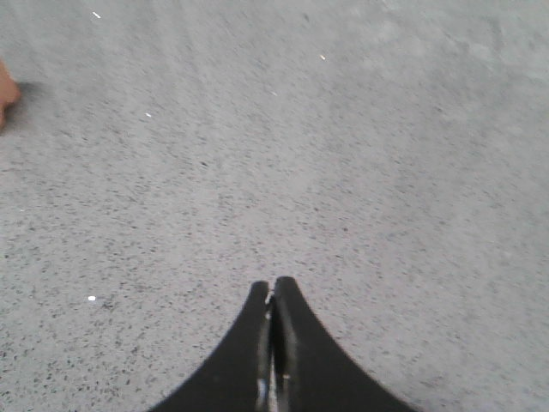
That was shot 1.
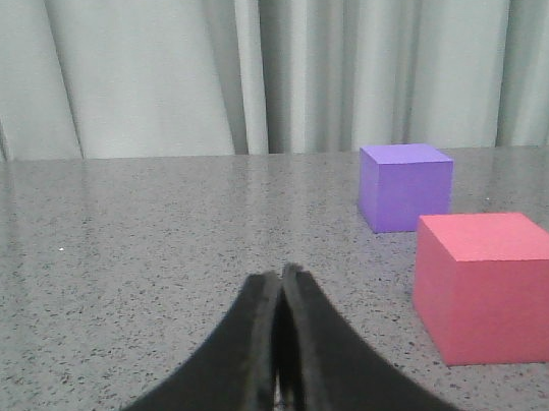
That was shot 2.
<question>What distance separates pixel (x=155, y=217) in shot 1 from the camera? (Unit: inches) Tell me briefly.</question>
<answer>Estimated at 12.3 in.</answer>
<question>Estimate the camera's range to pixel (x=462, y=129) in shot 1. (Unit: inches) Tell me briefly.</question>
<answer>15.4 in or so.</answer>
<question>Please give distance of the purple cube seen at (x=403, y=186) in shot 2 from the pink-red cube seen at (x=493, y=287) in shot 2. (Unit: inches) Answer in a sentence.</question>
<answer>That's roughly 6.5 in.</answer>
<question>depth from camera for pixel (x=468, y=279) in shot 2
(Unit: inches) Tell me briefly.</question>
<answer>Close to 9.4 in.</answer>
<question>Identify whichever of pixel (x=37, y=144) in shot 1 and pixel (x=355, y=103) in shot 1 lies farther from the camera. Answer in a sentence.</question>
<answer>Pixel (x=355, y=103) in shot 1 is more distant.</answer>
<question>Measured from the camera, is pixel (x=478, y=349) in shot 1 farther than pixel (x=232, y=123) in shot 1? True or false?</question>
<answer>False.</answer>
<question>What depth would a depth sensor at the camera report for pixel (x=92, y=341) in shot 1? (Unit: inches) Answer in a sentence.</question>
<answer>It's 10.0 in away.</answer>
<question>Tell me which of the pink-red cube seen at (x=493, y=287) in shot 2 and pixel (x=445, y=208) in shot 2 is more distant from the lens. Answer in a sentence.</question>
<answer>Pixel (x=445, y=208) in shot 2 is the farther one.</answer>
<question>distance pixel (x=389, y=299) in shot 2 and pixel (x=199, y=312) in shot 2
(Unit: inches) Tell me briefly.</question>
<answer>Estimated: 4.6 in.</answer>
